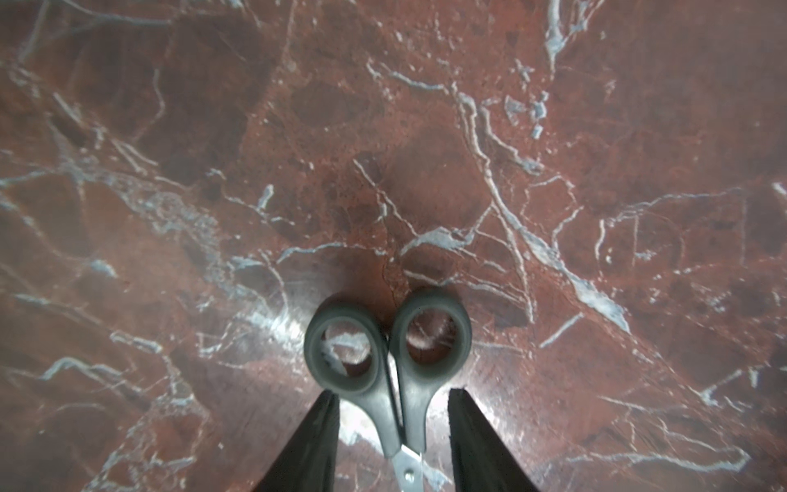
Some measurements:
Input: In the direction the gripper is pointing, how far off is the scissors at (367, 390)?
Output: 0.9 cm.
